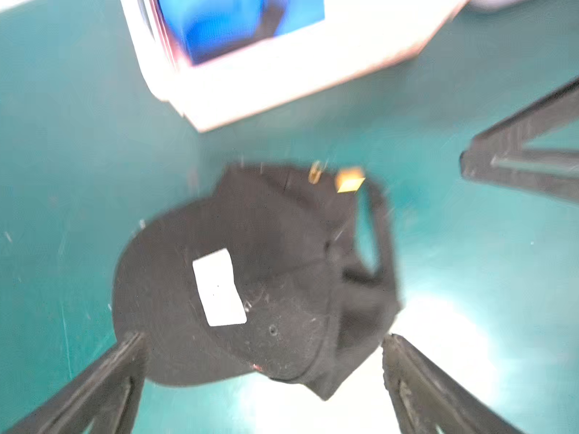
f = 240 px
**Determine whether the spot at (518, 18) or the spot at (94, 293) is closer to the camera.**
the spot at (94, 293)

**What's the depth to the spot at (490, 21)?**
289 millimeters

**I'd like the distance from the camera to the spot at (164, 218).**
243 millimeters

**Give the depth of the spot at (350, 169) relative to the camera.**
264 millimeters

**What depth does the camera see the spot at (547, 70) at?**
285 millimeters

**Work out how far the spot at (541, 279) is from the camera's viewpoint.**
262 millimeters

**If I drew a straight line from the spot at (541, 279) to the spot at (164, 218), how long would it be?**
375 millimeters

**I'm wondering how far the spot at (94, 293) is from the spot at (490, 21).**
511 millimeters

